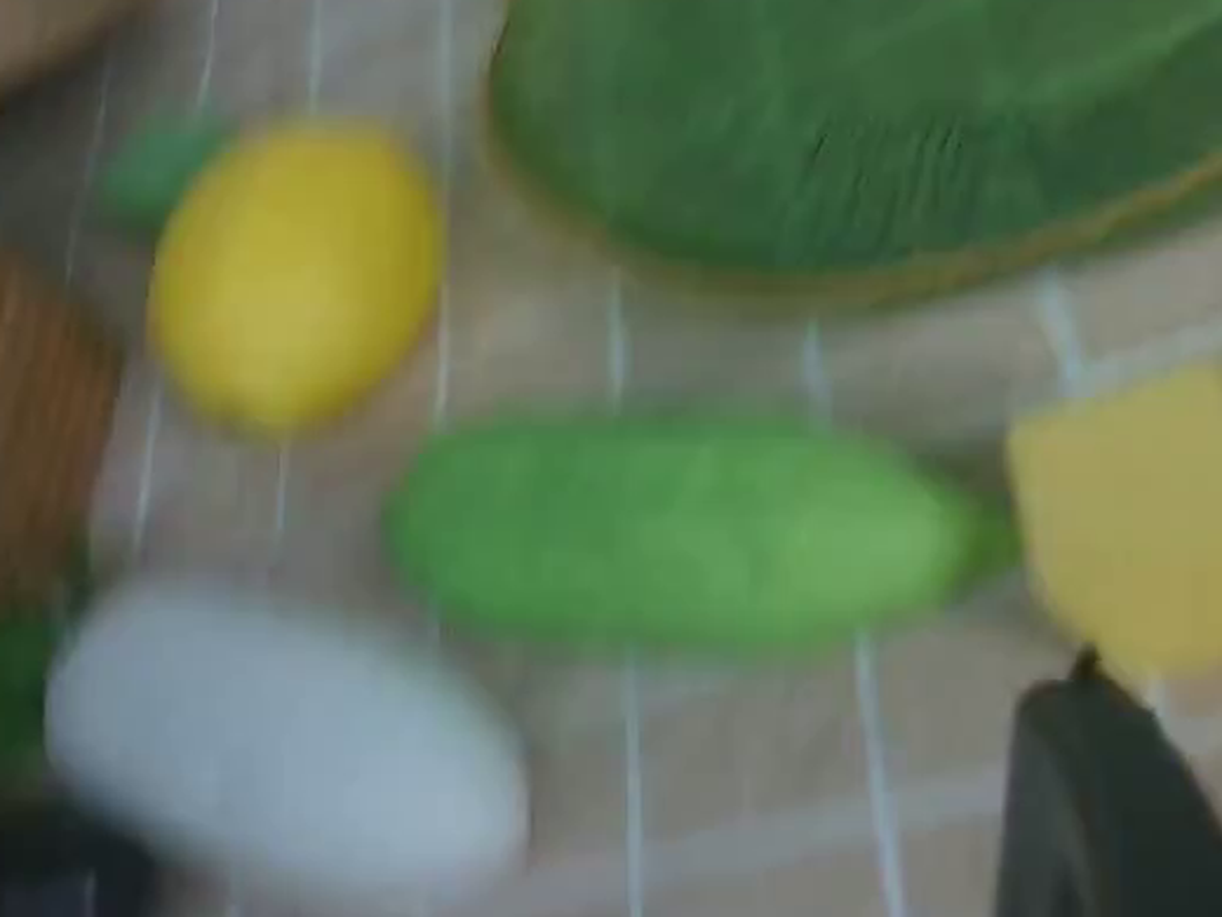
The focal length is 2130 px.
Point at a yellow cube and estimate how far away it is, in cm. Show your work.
Position in the image: (1164, 520)
Endpoints: (1126, 387), (1212, 670)
Span in pixels = sqrt((1212 - 1126)**2 + (670 - 387)**2) = 296 px
Actual span ~ 4.6 cm
Distance = focal length * actual span / span in pixels = 2130 * 4.6 / 296 = 33.1 cm
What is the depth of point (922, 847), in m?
0.348
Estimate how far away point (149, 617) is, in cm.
43.1
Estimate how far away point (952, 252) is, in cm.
39.7
